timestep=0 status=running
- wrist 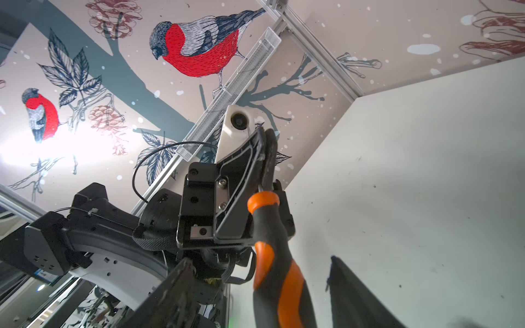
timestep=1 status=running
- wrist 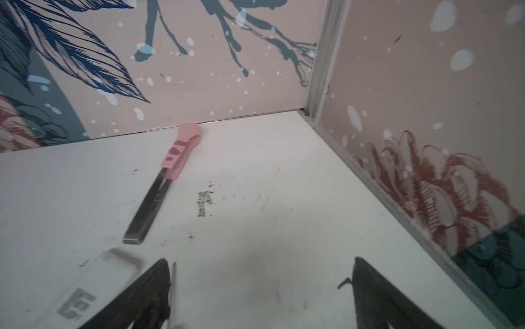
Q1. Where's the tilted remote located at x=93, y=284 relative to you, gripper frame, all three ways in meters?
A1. Left: 0.178 m / down: 0.111 m / forward: 0.061 m

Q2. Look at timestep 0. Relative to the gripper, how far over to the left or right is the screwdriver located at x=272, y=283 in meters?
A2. Right: 0.006 m

